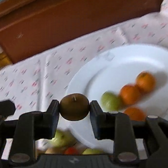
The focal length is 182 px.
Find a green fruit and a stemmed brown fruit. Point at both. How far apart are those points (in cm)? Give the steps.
Green fruit: pixel (110, 101), depth ≈ 24.4 cm
Stemmed brown fruit: pixel (74, 107), depth ≈ 13.5 cm
Offset in the image plane ≈ 5.4 cm
Depth offset = 24.4 − 13.5 = 10.9 cm
Total distance = √(offset in the image plane² + depth offset²) = √(5.4² + 10.9²) = 12.2 cm
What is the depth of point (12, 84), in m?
0.418
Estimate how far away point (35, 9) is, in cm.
39.8
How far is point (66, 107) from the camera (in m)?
0.136
